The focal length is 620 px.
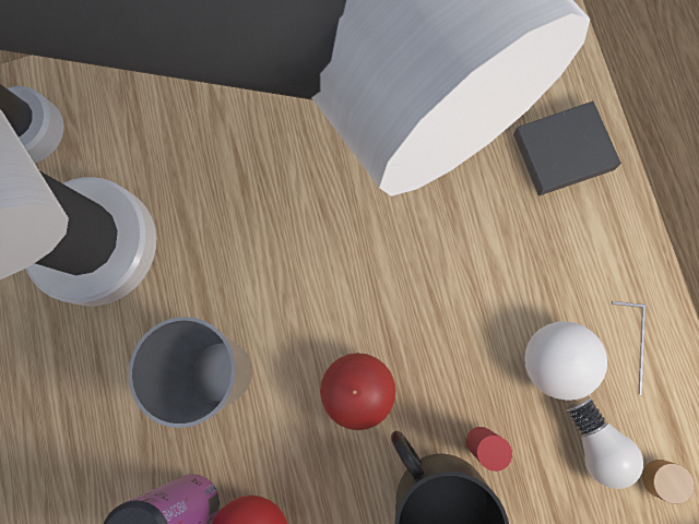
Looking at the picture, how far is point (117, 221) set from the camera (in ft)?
1.974

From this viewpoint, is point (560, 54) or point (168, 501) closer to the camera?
point (560, 54)

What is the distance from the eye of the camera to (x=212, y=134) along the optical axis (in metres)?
0.647

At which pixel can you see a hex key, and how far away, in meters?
(641,341), 0.571 meters

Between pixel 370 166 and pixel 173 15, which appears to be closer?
pixel 173 15

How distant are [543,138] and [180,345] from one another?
39.3cm

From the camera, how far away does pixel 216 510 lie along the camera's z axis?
56.8cm

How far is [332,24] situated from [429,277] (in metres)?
0.413

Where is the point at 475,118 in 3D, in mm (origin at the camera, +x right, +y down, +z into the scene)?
(48, -55, 234)

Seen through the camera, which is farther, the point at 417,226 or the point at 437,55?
the point at 417,226

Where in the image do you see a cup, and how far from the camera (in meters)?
(187, 372), 0.588 meters

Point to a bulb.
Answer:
[605, 448]

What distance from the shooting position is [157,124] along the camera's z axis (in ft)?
2.148

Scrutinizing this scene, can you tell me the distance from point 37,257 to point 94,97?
0.260 meters

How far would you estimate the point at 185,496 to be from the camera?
1.675ft

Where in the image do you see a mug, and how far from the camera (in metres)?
(442, 491), 0.561 metres

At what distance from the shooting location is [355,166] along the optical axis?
0.628 meters

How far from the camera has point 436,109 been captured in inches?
7.81

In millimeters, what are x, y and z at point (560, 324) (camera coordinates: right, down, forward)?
(183, 54, 534)

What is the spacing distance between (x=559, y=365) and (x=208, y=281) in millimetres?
340

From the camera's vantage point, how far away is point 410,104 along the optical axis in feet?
0.653
